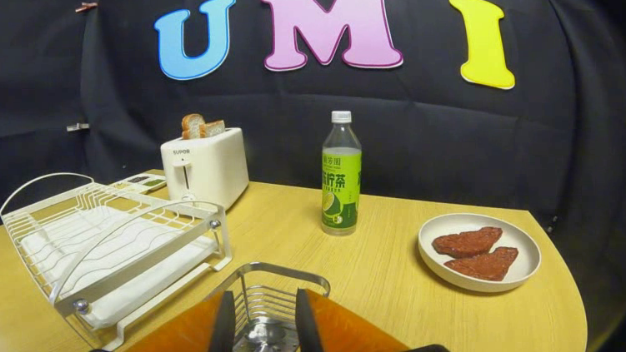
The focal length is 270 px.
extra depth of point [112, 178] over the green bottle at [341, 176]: 51.0 centimeters
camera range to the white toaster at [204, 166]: 43.8 centimeters
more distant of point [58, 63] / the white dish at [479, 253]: point [58, 63]
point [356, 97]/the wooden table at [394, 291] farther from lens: point [356, 97]
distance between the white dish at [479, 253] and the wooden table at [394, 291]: 15.2 centimeters
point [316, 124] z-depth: 66.0 centimeters
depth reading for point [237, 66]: 66.0 centimeters
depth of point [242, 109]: 69.6 centimeters
